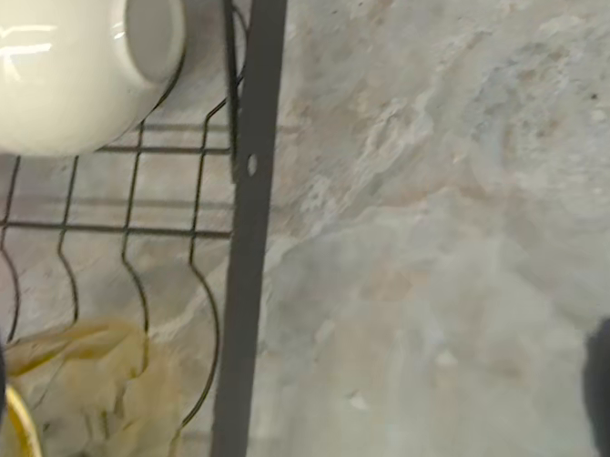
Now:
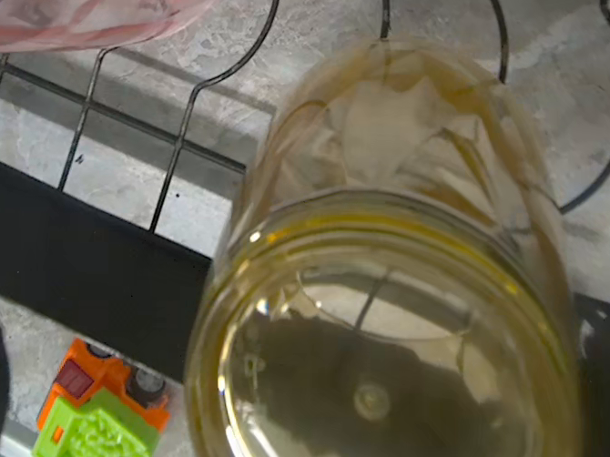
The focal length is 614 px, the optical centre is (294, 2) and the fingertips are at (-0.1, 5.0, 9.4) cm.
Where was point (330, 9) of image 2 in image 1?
[47, 315]
